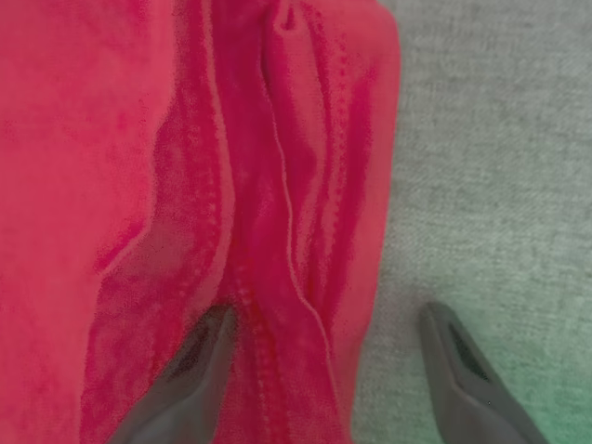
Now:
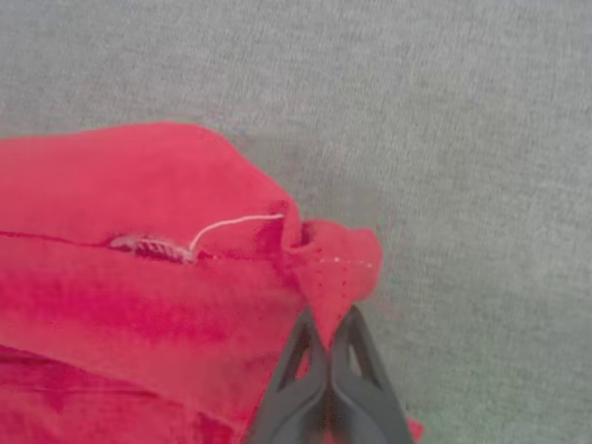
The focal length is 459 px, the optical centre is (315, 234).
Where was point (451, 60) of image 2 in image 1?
out of view
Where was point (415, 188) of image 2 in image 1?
out of view
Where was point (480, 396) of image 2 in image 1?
[523, 256]
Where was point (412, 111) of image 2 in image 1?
out of view
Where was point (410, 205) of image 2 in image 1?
out of view
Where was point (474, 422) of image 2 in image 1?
[514, 300]
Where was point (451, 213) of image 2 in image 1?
out of view
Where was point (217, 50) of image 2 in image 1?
out of view
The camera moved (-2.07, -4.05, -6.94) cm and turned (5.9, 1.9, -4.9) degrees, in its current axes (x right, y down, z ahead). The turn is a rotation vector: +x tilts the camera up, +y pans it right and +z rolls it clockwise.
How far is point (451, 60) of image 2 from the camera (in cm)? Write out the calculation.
In image 1: out of view, so can't triangulate
Estimated depth ≈ 20.3 cm
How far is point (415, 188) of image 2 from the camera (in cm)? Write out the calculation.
In image 1: out of view, so can't triangulate
Estimated depth ≈ 18.7 cm
